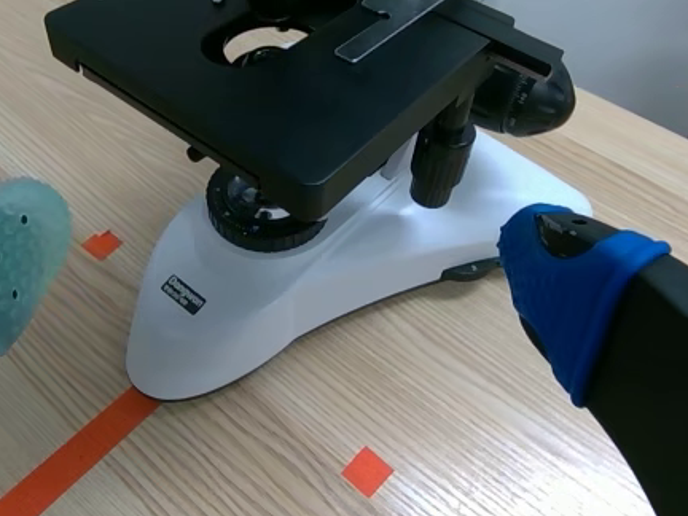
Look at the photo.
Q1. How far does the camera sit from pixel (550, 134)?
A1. 20.3 in

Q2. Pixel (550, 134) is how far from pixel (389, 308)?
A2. 9.1 in

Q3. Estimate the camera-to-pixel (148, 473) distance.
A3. 12.5 in

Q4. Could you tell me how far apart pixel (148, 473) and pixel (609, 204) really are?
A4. 14.3 in

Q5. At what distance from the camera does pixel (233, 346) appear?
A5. 12.5 in

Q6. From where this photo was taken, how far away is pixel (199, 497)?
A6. 12.3 in

